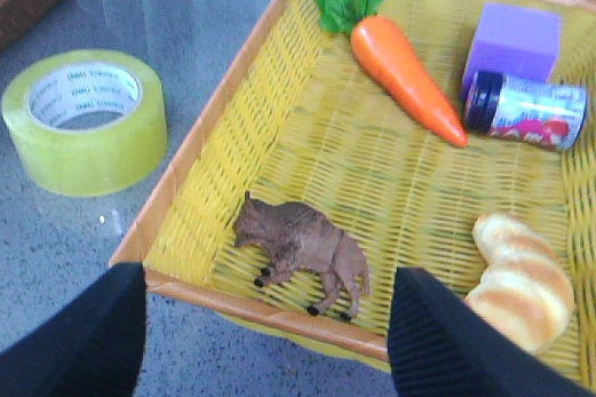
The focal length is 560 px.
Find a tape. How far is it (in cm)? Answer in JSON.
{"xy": [84, 110], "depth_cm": 45.9}
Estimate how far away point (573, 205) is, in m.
0.396
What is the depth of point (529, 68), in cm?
44.2
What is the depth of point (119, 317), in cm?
9.6
